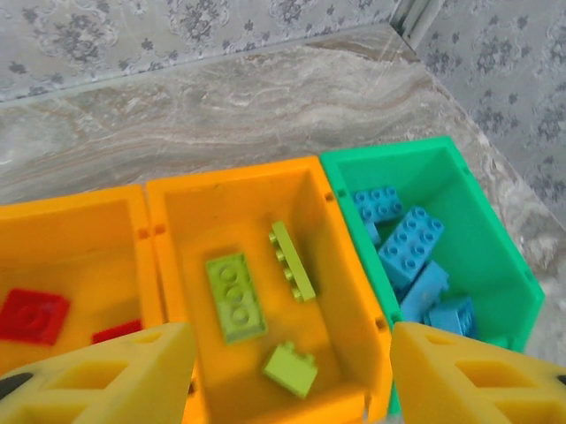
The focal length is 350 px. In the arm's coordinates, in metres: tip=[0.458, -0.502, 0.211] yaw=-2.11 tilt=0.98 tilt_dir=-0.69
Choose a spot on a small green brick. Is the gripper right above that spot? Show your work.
Small green brick: pixel (290, 367)
Going straight down, the gripper lands at: (238, 382)
Error right in the picture ≈ 0.030 m
Error up in the picture ≈ 0.008 m
Picture right, in the arm's axes = (cos(yaw), sin(yaw)) = (cos(-2.11), sin(-2.11)) = (-0.513, -0.858)
Picture up, in the arm's axes = (-sin(yaw), cos(yaw)) = (0.858, -0.513)
Move = error right × picture right + error up × picture up = 0.030 × (-0.513, -0.858) + 0.008 × (0.858, -0.513) = (-0.009, -0.030) m
Target = tip + move = (0.458, -0.502) + (-0.009, -0.030) = (0.449, -0.532) m
Length of the move = √((-0.009)² + (-0.030)²) = 0.031 m
Lined up (within 0.02 m)? 0.031 ≥ 0.02, so no
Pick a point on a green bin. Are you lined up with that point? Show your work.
Green bin: pixel (478, 221)
Going straight down, the gripper lands at: (238, 382)
Error right in the picture ≈ 0.169 m
Error up in the picture ≈ 0.111 m
Picture right, in the arm's axes = (cos(yaw), sin(yaw)) = (cos(-2.11), sin(-2.11)) = (-0.513, -0.858)
Picture up, in the arm's axes = (-sin(yaw), cos(yaw)) = (0.858, -0.513)
Move = error right × picture right + error up × picture up = 0.169 × (-0.513, -0.858) + 0.111 × (0.858, -0.513) = (0.009, -0.202) m
Target = tip + move = (0.458, -0.502) + (0.009, -0.202) = (0.467, -0.704) m
Length of the move = √(0.009² + (-0.202)²) = 0.202 m
Lined up (within 0.02 m)? 0.202 ≥ 0.02, so no
